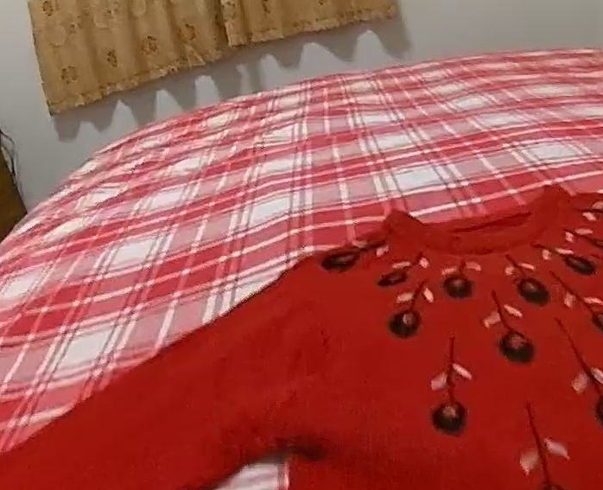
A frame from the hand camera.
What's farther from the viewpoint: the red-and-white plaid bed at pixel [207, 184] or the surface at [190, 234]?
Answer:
red-and-white plaid bed at pixel [207, 184]
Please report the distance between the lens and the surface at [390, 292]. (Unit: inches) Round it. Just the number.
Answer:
15
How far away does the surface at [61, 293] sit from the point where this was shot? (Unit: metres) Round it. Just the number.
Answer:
0.56
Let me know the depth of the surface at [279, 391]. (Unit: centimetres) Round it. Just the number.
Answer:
30
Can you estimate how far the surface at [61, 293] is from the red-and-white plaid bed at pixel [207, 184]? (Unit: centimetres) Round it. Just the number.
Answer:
28
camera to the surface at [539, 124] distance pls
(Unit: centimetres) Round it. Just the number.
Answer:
68
